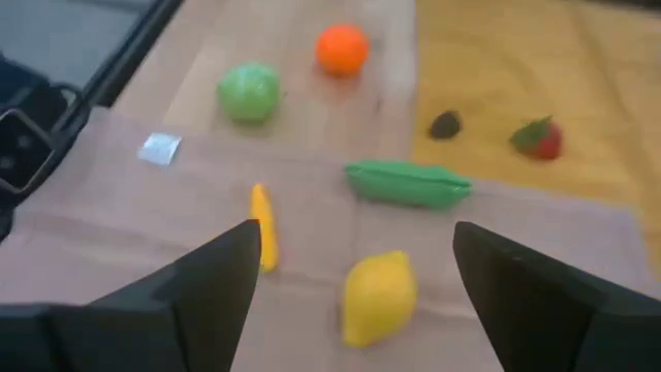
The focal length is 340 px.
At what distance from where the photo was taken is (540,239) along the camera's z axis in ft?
0.860

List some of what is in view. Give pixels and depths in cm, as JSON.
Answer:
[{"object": "lemon", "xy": [379, 297], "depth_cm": 19.0}]

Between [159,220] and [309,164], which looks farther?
[309,164]

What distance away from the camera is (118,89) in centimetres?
30.1

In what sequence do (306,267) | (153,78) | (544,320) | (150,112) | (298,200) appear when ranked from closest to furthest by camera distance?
(544,320), (306,267), (298,200), (150,112), (153,78)

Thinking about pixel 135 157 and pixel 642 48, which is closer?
pixel 135 157

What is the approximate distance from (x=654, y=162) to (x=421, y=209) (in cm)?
24.7

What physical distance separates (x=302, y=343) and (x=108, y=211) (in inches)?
6.47

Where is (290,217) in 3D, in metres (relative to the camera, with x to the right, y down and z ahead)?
(-0.028, 0.025, 0.251)

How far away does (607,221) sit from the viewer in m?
0.277

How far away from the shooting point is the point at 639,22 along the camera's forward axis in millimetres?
449

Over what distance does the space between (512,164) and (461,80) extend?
0.356 ft

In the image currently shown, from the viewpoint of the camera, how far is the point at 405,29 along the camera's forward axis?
390 mm

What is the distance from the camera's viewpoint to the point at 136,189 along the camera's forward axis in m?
0.250

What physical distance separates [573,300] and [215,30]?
1.265ft

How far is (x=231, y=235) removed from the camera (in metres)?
0.092

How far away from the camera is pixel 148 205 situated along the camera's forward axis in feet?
0.801

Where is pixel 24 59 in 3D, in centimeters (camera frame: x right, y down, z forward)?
(-28.0, -11.5, 30.8)
